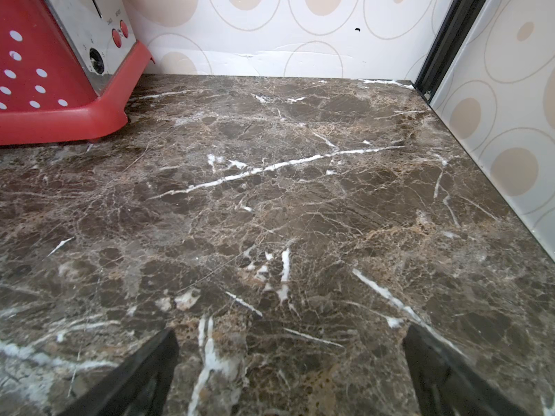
Prompt: How far off is point (366, 36) from whoever took this picture?
[A] 3.7 centimetres
[B] 16.9 centimetres
[C] 36.3 centimetres
[D] 7.9 centimetres
Response: C

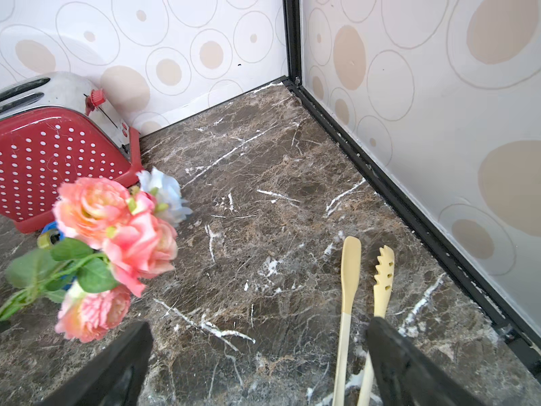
Prompt: How far off is point (139, 237) from whoever took this picture?
[A] 9.4 centimetres
[B] 14.3 centimetres
[C] 21.8 centimetres
[D] 6.2 centimetres
Response: C

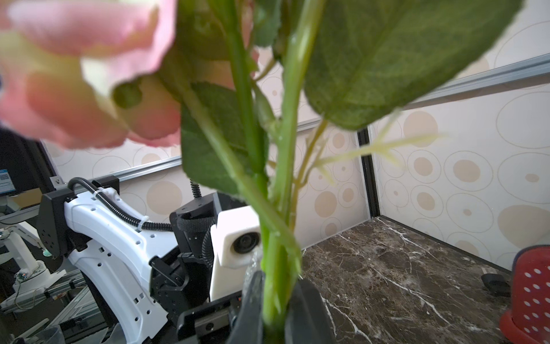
Prompt: How far off is point (442, 312) from whoever took this picture?
[A] 92.4 centimetres
[B] 61.1 centimetres
[C] 40.4 centimetres
Response: C

